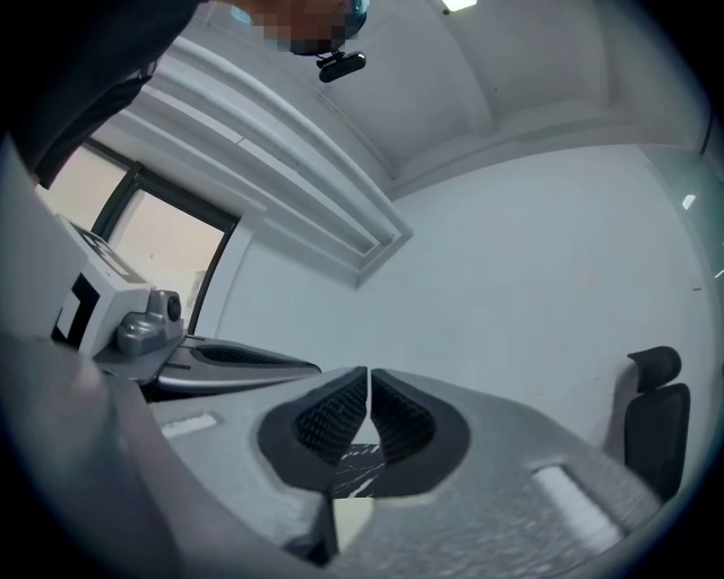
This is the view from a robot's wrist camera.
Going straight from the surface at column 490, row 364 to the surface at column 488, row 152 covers 1.928 metres.
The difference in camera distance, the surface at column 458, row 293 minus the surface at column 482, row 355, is 0.204 metres.
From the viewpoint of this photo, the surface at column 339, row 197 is 1.113 metres away.
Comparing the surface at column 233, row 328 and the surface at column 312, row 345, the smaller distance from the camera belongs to the surface at column 233, row 328.
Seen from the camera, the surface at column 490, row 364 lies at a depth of 0.679 metres.
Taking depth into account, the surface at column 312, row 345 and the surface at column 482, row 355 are 1.039 metres apart.
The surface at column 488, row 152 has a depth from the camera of 1.232 metres.
